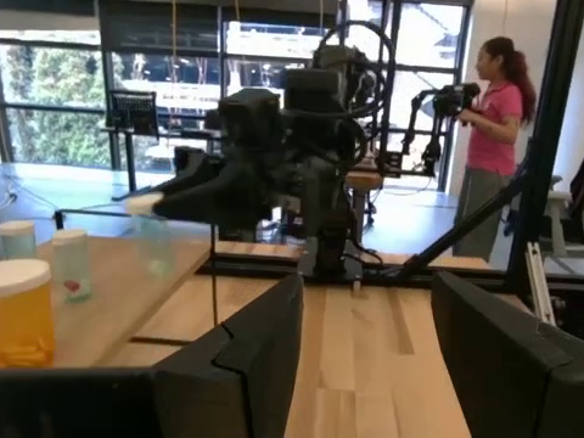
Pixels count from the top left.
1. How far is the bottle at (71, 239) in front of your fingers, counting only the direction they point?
20.9 centimetres.
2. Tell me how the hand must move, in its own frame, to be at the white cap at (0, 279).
Left 21.1 centimetres, down 5.8 centimetres and forward 11.4 centimetres.
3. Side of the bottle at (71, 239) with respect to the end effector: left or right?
Left.
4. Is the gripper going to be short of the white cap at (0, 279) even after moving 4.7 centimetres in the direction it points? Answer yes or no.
Yes.
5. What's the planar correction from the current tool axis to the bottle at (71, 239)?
Left 23.1 centimetres and down 7.1 centimetres.
